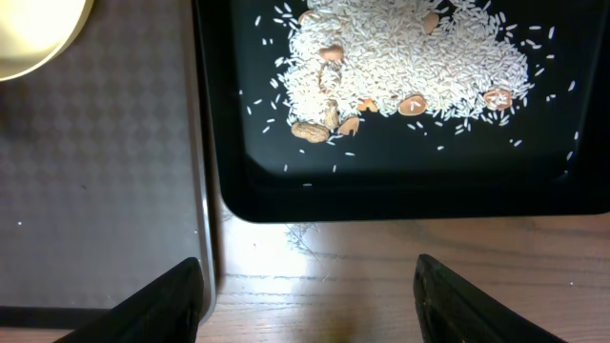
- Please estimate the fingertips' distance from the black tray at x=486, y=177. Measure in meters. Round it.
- 0.20 meters
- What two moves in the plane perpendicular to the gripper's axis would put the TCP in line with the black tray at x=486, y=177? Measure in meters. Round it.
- 0.14 meters right / 0.03 meters down
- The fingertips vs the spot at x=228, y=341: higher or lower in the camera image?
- higher
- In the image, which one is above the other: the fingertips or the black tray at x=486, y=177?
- the black tray at x=486, y=177
